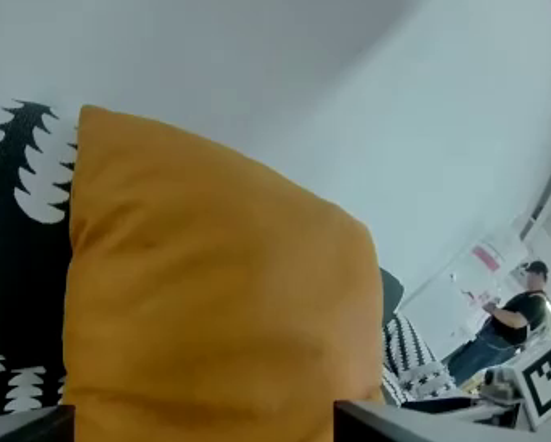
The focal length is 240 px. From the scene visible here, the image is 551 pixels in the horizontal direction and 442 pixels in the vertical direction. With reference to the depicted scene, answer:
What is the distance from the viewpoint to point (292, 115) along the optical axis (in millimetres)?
337

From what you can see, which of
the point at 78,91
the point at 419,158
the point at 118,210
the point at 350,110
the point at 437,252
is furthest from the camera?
the point at 437,252

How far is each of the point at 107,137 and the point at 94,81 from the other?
9.3cm

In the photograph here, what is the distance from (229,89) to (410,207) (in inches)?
23.19

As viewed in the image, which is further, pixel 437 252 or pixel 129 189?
pixel 437 252

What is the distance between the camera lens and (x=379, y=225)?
642 mm

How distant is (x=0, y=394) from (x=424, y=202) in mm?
993

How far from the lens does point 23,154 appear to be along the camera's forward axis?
143 millimetres

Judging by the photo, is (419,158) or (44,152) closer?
(44,152)

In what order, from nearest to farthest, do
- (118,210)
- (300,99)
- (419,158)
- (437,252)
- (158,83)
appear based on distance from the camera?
(118,210) → (158,83) → (300,99) → (419,158) → (437,252)

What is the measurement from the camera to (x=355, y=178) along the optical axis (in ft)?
1.574

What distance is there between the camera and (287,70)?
298 millimetres

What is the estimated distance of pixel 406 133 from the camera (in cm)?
48.6

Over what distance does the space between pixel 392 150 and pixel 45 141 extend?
53.9 centimetres

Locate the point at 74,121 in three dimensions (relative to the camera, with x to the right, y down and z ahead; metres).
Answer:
(-0.184, -0.111, 0.190)

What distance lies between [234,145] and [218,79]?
0.270 ft

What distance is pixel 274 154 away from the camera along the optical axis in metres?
0.355

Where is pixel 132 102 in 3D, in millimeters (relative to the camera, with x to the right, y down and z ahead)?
(-136, -130, 223)

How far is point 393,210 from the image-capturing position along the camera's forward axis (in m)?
0.638

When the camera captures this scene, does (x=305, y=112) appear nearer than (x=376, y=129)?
Yes

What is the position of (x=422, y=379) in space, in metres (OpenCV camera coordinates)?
(0.662, 0.607, 0.854)

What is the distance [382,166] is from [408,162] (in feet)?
0.297

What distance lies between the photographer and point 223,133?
297 mm
